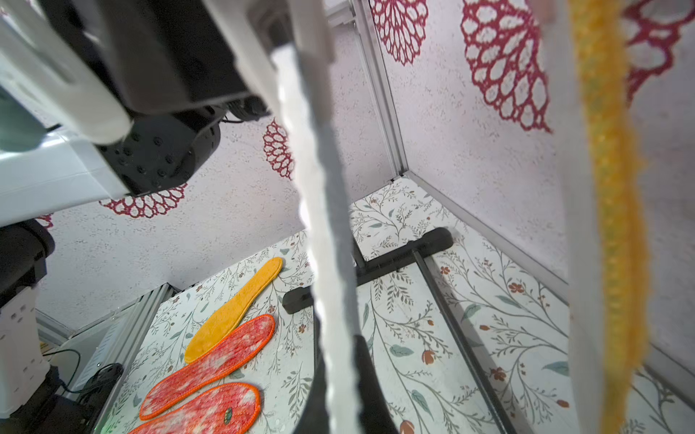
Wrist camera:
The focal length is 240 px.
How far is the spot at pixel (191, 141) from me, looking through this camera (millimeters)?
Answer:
174 mm
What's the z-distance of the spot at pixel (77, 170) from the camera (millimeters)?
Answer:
181 mm
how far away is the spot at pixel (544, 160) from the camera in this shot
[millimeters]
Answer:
288 mm
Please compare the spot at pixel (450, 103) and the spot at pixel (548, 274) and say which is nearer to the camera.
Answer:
The spot at pixel (548, 274)
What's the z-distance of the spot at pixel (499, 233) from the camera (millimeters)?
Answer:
426 mm
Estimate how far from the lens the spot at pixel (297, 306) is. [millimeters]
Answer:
431 mm
